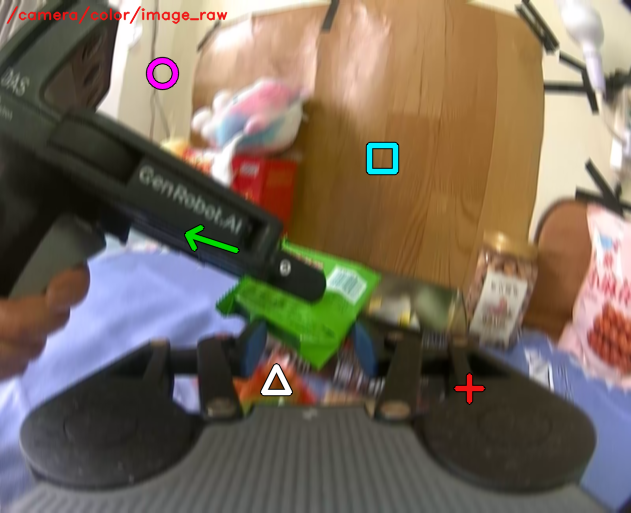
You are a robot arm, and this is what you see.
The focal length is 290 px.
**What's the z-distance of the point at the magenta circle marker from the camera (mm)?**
645

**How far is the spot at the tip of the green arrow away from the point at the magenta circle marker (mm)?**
848

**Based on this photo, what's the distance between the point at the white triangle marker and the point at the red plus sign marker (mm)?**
210

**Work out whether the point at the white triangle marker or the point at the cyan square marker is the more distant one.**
point at the cyan square marker

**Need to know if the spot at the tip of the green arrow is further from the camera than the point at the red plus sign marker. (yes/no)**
yes

